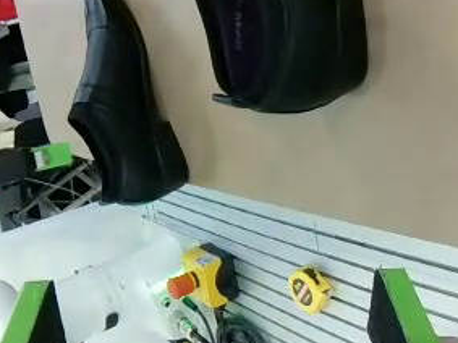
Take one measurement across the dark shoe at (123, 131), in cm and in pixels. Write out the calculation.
Real span: about 22.2 cm
Endpoints: (85, 22), (148, 201)
Apparent span = sqrt((148 - 85)^2 + (201 - 22)^2) = 190 px
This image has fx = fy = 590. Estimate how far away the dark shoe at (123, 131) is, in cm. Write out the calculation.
Depth = focal length * real span / apparent span = 590 * 22.2 / 190 = 68.9 cm
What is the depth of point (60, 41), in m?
0.923
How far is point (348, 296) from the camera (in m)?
0.700
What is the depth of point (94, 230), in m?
2.226
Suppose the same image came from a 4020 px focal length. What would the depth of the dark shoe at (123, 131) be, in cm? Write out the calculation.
Depth = focal length * real span / apparent span = 4020 * 22.2 / 190 = 469.7 cm
